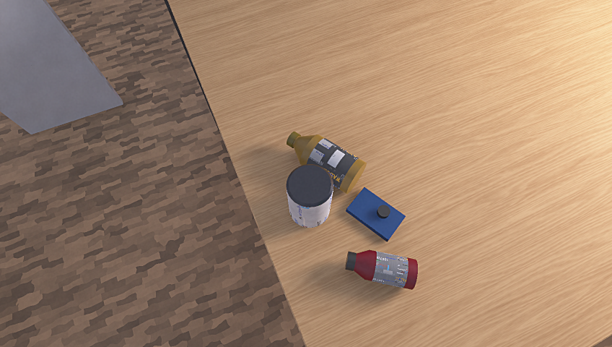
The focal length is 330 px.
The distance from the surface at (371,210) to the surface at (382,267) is 0.11 metres.
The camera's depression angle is 63°.
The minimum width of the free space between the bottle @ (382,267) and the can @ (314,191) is 0.07 metres.
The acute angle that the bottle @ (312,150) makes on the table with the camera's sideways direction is 36°.
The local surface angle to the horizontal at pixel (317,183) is 0°.
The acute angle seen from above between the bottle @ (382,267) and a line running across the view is 12°.
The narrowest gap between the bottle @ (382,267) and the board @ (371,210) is 0.03 metres.
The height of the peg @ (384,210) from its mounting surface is 0.01 metres.
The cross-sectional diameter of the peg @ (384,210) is 0.02 metres.
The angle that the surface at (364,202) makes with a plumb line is 90°.
